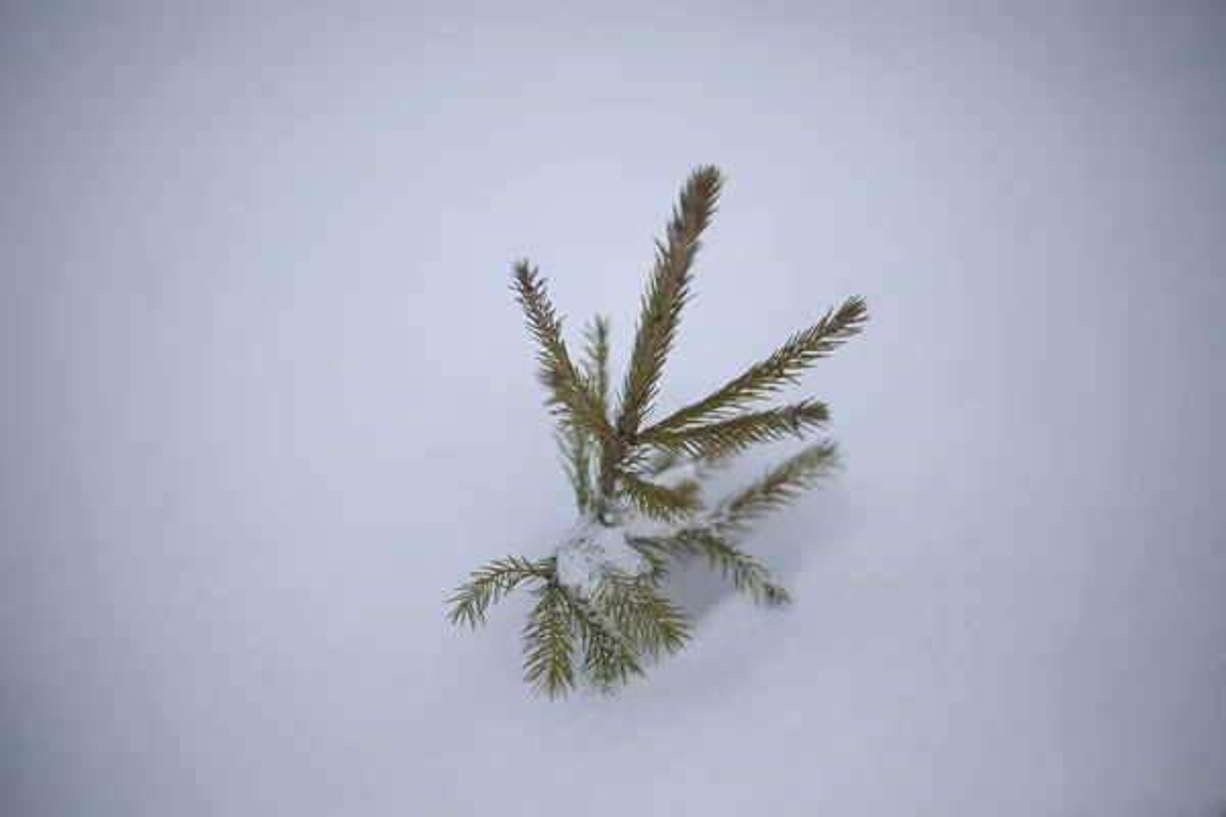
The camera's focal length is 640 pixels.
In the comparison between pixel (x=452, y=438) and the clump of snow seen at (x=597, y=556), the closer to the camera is the clump of snow seen at (x=597, y=556).
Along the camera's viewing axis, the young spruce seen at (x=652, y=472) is 27.2 cm out.
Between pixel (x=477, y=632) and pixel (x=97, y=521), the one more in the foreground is pixel (x=477, y=632).
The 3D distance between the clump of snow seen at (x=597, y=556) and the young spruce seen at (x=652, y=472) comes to 4.2 cm.
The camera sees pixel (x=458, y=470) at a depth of 36.0 cm.
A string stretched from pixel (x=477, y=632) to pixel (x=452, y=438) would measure 11.9 cm.
